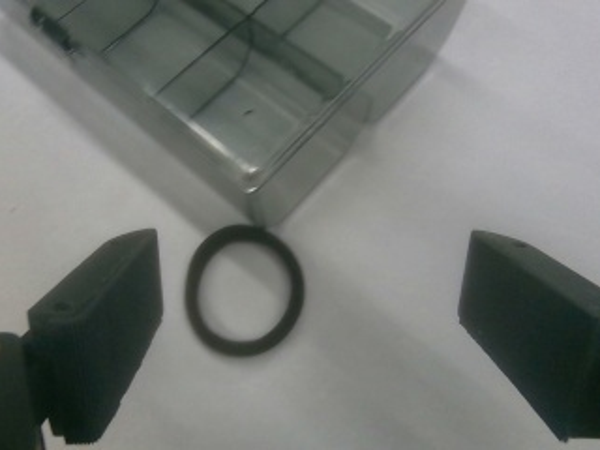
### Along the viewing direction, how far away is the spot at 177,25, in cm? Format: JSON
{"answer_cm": 19.0}

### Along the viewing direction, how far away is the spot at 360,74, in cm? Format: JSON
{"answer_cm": 12.6}

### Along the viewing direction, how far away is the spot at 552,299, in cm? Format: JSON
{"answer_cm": 7.2}

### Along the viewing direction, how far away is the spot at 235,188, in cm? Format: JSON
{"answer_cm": 16.2}

